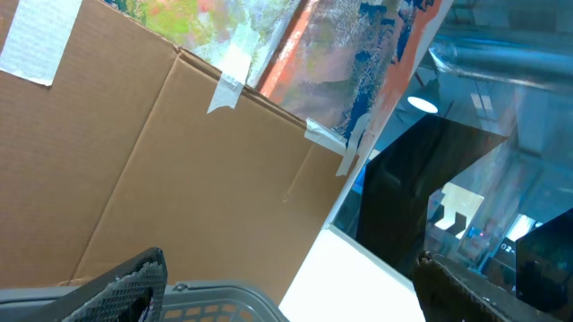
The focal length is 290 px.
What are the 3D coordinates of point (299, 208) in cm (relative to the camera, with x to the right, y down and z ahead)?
(2.9, 12.7, 78.2)

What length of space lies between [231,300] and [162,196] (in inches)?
8.79

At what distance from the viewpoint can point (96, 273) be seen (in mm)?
490

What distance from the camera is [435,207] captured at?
73.2cm

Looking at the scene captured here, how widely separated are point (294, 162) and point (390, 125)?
0.355 meters

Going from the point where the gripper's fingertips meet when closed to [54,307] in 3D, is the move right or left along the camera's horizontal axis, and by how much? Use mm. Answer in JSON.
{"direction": "left", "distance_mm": 47}

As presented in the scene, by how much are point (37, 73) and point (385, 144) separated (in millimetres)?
786

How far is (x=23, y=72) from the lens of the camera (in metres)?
0.336

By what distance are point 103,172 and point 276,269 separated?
54.3cm

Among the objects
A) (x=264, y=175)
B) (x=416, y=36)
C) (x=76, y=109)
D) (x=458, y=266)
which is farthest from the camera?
(x=416, y=36)

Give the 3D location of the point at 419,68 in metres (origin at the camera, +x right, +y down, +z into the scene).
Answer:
(0.389, -0.277, 0.861)

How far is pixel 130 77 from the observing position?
16.10 inches

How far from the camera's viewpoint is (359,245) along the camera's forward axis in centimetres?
83.3

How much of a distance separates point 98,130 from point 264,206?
1.261ft

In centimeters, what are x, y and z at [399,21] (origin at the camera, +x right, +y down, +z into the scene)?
(28.8, -36.2, 74.8)

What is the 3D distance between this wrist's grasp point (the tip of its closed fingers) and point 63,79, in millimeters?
411

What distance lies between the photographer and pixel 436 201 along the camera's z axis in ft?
2.408

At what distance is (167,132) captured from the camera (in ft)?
1.556

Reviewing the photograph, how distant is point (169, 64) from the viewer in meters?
0.436

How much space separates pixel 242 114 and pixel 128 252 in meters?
0.322

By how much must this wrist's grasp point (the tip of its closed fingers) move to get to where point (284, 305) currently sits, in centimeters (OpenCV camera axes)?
(-1.3, 41.9, 81.5)

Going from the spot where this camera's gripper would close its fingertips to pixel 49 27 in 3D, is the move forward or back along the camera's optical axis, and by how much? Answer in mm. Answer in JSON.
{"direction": "forward", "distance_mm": 241}

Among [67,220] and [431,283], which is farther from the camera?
[67,220]

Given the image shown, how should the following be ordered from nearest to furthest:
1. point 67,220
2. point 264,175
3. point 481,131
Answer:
1. point 67,220
2. point 264,175
3. point 481,131

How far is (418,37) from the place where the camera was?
0.830m

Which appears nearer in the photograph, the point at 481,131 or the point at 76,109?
the point at 76,109
